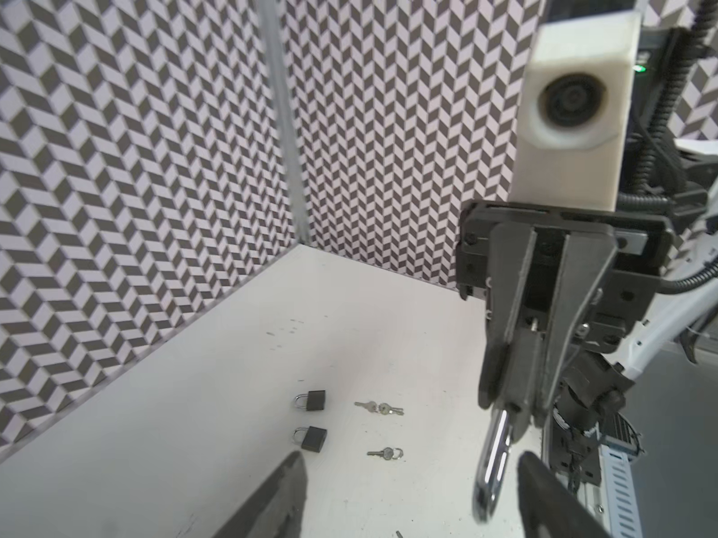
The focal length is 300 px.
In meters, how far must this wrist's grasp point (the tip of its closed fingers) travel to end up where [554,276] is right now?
0.110

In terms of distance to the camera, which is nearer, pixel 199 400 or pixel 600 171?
pixel 600 171

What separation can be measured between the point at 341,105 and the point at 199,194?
358 mm

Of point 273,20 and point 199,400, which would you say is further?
point 273,20

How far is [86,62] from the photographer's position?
51.3 cm

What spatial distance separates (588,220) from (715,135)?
584mm

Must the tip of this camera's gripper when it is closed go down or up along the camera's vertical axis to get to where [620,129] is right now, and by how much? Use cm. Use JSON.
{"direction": "up", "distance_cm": 10.3}

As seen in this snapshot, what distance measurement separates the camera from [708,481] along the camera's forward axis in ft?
1.138

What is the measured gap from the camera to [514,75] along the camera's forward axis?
541mm

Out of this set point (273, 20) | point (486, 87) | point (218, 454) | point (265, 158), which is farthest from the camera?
point (265, 158)

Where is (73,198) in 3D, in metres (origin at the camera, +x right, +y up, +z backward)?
(-0.406, 0.091, -0.528)

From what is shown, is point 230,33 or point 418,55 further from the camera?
point 230,33

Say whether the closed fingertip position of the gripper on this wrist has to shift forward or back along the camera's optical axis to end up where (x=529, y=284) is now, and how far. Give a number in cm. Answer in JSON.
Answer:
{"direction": "forward", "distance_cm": 5.6}

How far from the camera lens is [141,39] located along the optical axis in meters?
0.558

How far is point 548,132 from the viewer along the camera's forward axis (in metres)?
0.104

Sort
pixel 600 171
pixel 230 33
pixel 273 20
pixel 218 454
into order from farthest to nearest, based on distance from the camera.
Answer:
1. pixel 273 20
2. pixel 230 33
3. pixel 218 454
4. pixel 600 171

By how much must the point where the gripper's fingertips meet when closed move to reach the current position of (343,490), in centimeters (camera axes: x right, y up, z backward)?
(-3.6, -22.7, -31.1)

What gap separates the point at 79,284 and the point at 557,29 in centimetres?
67.7

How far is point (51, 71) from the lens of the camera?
48.8 cm

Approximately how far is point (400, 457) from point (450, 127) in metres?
0.596

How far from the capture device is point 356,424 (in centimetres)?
47.3

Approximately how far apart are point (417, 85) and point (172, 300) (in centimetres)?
64.7

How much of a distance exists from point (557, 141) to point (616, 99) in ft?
0.064

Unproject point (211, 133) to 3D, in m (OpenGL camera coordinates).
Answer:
(-0.284, 0.247, -0.683)

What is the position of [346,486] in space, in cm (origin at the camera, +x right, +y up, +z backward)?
(-1.7, -28.3, -40.3)

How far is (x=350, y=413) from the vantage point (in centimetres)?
48.8

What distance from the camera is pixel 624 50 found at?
0.082 meters
